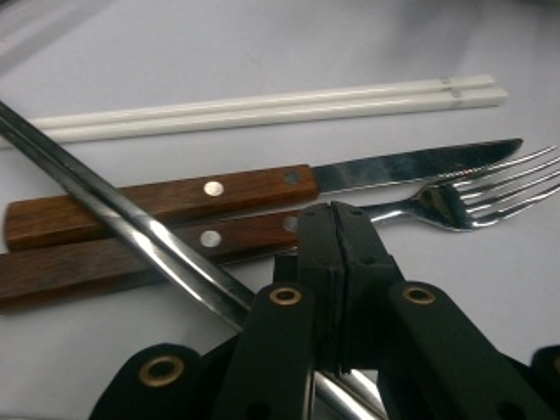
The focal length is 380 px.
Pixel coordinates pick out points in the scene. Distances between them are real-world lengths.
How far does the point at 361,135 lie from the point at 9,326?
0.141 m

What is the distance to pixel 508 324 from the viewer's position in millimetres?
130

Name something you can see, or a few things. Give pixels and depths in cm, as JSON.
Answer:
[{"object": "metal chopsticks", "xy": [88, 198], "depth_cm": 12.0}, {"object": "knife", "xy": [186, 193], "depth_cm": 12.5}]

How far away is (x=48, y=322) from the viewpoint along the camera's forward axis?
11.1 cm

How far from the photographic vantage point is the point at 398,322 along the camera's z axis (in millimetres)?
64

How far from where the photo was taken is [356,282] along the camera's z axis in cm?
7.6

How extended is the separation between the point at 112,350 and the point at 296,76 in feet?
0.443

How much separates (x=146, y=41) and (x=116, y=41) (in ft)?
0.042

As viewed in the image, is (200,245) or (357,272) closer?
(357,272)

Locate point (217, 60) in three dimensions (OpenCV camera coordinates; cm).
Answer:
(-2.8, -6.9, 17.6)

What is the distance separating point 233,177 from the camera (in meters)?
0.131

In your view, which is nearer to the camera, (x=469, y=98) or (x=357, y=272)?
(x=357, y=272)

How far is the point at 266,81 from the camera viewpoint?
0.173m

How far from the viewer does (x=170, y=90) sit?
16.2 cm

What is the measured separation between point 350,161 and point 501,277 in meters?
0.072

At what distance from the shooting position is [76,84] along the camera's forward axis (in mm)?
157

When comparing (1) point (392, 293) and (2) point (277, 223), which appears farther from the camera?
(2) point (277, 223)

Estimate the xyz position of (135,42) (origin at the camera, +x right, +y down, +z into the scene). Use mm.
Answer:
(-65, -76, 174)
